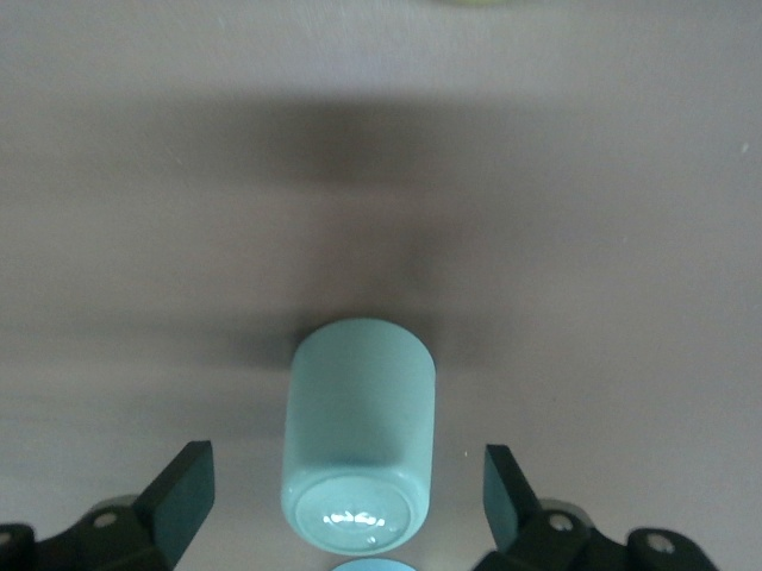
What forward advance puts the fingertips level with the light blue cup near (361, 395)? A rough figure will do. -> ~3 centimetres.
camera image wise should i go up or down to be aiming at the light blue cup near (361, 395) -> Up.
